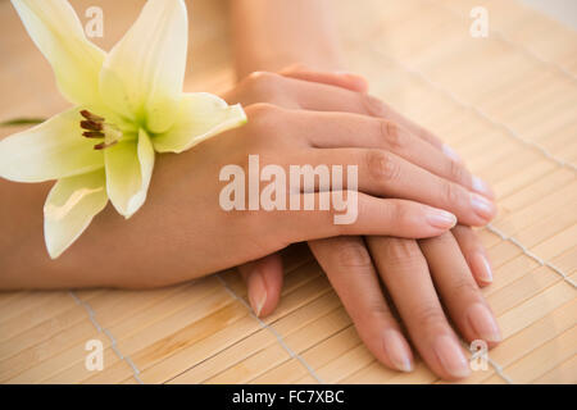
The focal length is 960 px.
the spot at (496, 258)/the spot at (505, 28) farther from lens: The spot at (505, 28)
depth to the lily petal seen at (199, 122): 43.5 cm
the spot at (0, 345) z distance from camera: 48.1 cm
the spot at (166, 64) distance to camera: 43.0 cm
the spot at (505, 28) ↔ the lily petal seen at (199, 122) distance: 26.8 cm
